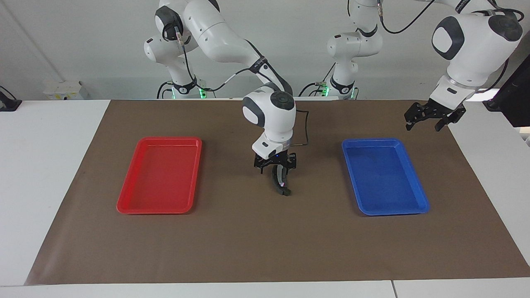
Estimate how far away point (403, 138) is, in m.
1.121
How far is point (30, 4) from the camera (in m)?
1.423
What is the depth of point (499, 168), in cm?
105.3
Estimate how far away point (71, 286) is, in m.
0.764
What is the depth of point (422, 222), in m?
0.906
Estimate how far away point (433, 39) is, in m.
0.650
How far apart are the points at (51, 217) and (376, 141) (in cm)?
126.2
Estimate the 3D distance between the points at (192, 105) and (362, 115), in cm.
80.5
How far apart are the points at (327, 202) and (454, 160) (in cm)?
58.9
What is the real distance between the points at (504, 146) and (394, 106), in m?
0.484
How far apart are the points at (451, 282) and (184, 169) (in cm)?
99.1
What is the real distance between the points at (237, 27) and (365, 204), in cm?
128.9
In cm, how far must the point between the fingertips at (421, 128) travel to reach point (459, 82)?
21.7
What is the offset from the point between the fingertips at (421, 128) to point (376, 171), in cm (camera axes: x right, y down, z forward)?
-5.0, 15.4, 21.6
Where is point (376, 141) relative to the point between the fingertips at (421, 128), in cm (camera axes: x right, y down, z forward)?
-2.2, 3.1, 27.9
